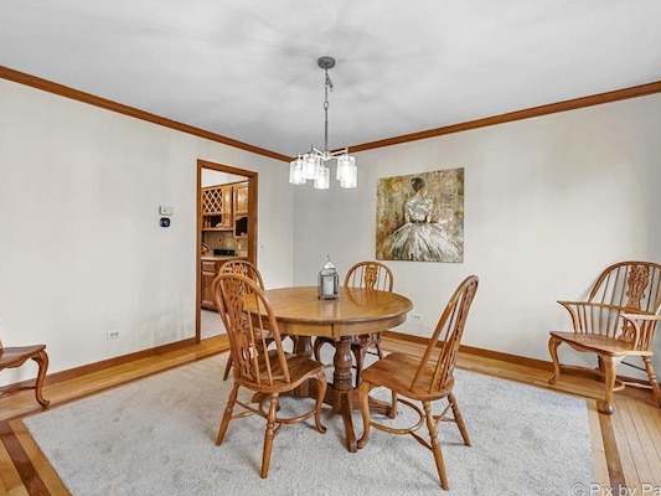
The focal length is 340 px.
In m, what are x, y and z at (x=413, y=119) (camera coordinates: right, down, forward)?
(0.83, -1.29, 3.48)

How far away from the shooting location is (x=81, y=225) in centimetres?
282

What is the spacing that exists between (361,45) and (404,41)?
27 centimetres

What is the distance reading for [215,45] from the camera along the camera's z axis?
2.15 m

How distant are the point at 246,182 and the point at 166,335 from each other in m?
2.84

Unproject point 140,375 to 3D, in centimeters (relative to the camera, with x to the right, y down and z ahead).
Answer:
(-163, 109, 287)

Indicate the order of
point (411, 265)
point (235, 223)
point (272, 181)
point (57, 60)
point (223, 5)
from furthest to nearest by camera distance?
point (235, 223) > point (272, 181) > point (411, 265) > point (57, 60) > point (223, 5)

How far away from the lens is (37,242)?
2.57 metres

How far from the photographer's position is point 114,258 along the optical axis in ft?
10.0

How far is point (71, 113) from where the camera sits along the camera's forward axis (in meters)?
2.76

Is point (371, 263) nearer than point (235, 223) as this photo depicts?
Yes

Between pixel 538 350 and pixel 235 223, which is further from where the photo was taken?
pixel 235 223

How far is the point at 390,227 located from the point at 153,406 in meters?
2.98

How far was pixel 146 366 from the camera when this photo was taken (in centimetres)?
308

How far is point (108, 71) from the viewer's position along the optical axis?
8.07ft

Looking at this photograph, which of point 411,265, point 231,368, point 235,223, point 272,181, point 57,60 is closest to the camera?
point 57,60

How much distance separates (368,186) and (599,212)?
2299 millimetres

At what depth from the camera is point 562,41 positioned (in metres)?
2.17

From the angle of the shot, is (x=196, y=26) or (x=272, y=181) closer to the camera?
(x=196, y=26)

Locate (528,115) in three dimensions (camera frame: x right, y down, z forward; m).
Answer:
(1.83, -1.22, 3.24)

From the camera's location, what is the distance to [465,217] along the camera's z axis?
11.9 ft

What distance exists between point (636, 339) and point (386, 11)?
260cm

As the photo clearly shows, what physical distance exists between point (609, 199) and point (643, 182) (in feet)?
0.75
